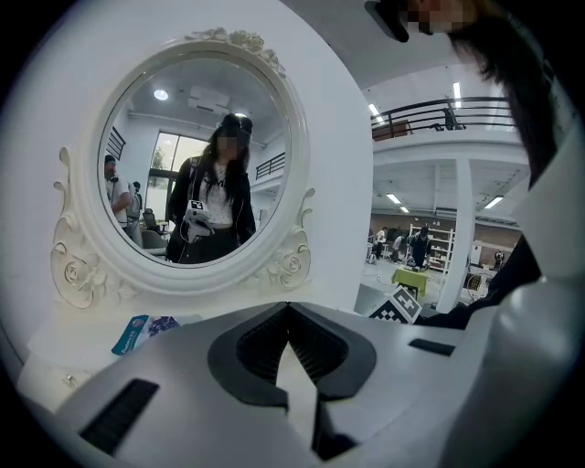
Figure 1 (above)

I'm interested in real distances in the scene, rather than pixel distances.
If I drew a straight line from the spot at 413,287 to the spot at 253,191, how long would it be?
3324 millimetres.
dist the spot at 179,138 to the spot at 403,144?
3181 millimetres.
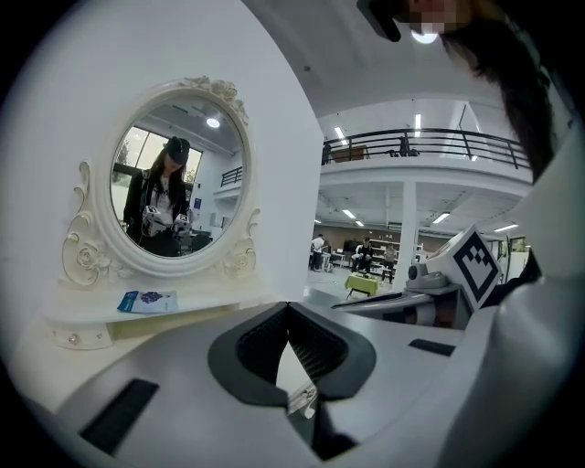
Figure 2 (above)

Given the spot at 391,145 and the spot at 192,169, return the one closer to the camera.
The spot at 192,169.
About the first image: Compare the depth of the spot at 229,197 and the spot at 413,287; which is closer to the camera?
The spot at 229,197.
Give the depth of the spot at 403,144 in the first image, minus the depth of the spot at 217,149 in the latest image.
1428 millimetres.
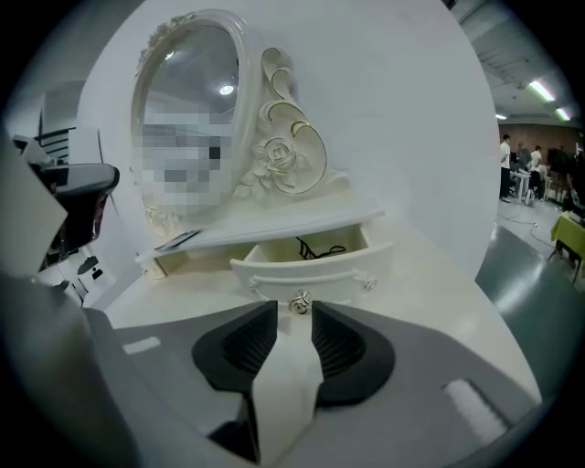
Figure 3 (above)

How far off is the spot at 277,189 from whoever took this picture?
278 millimetres.
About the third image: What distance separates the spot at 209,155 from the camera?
287 millimetres.
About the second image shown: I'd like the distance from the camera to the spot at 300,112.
767 millimetres.
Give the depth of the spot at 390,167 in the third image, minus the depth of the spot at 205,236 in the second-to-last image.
-214 millimetres.
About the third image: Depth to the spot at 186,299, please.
235 millimetres.
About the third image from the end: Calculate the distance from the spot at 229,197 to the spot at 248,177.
67 millimetres.
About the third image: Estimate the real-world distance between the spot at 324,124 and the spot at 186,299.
444 millimetres.
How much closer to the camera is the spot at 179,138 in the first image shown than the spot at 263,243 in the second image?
431 millimetres.
